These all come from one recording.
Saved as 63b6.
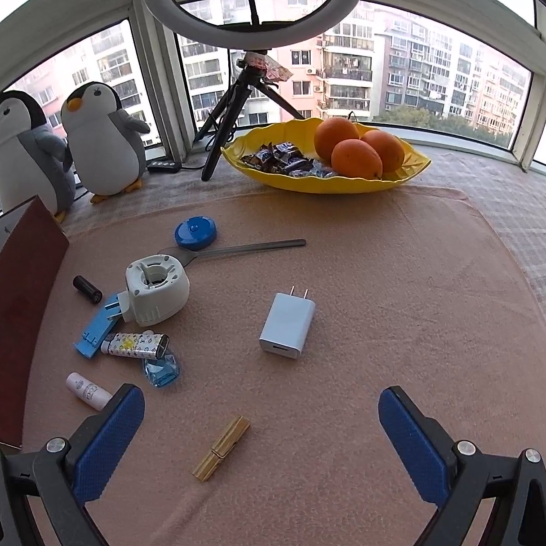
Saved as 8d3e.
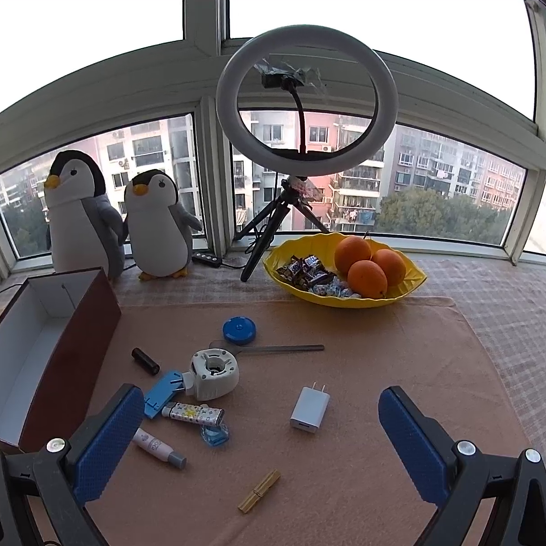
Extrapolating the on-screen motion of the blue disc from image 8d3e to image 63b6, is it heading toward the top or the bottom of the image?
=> the top
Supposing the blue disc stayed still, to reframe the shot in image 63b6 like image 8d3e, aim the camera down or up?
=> up
